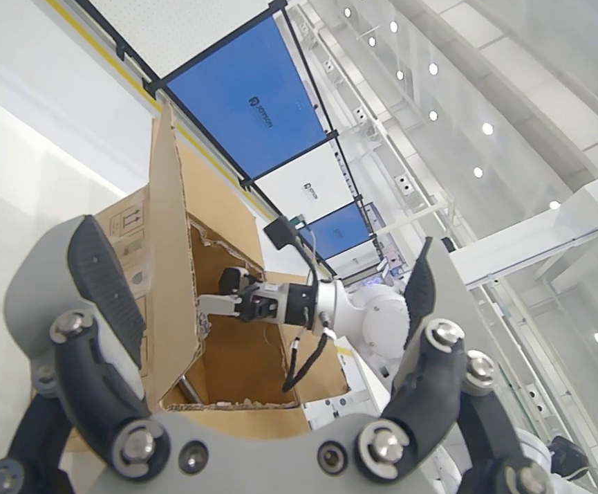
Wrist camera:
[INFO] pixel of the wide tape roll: Wide tape roll not visible
